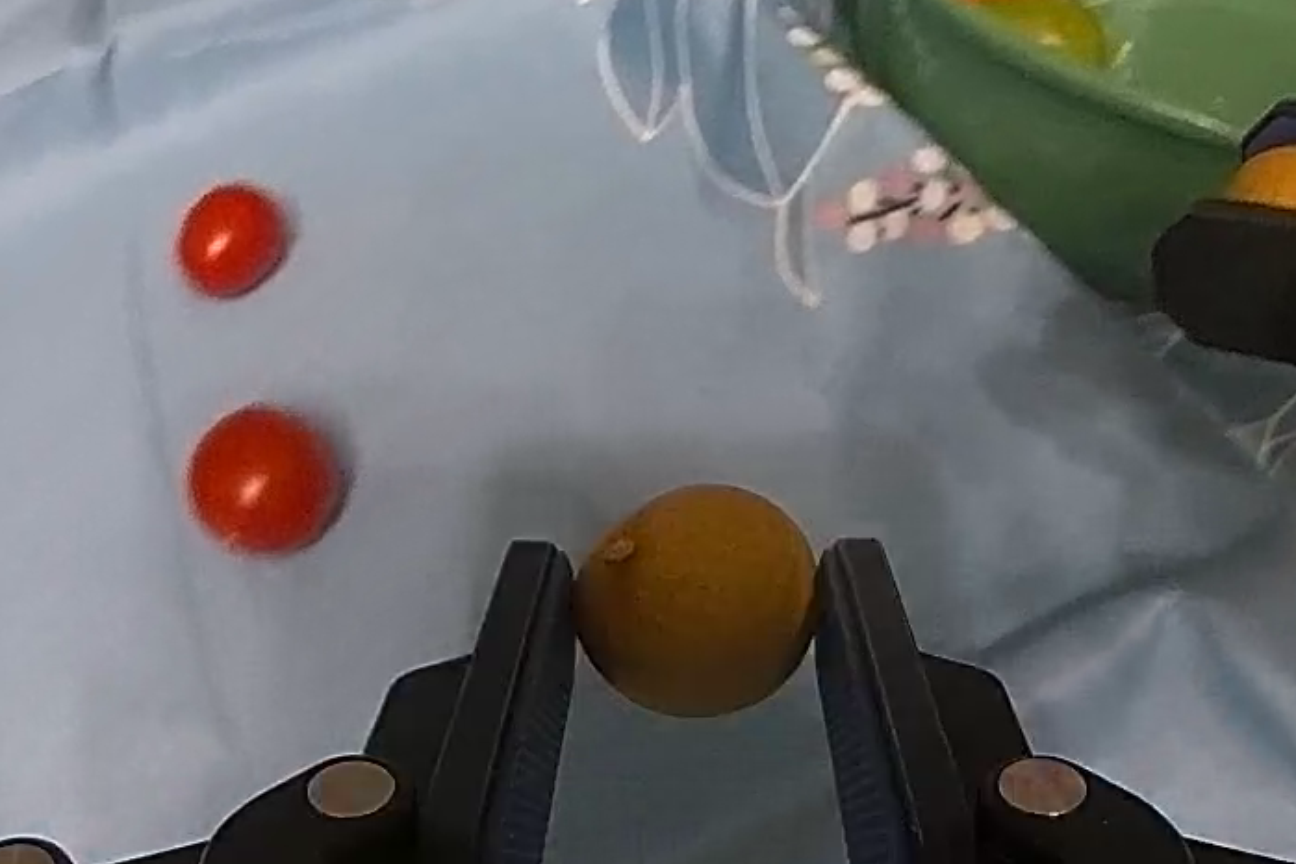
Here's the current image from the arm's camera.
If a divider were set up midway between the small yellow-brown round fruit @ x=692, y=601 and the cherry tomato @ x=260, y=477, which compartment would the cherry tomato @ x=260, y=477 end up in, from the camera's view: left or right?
Left.
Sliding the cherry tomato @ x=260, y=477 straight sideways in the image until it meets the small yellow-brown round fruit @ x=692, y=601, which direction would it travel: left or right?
Right.
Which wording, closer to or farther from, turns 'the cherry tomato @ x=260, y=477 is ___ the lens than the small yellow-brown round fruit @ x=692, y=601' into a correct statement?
Farther from.
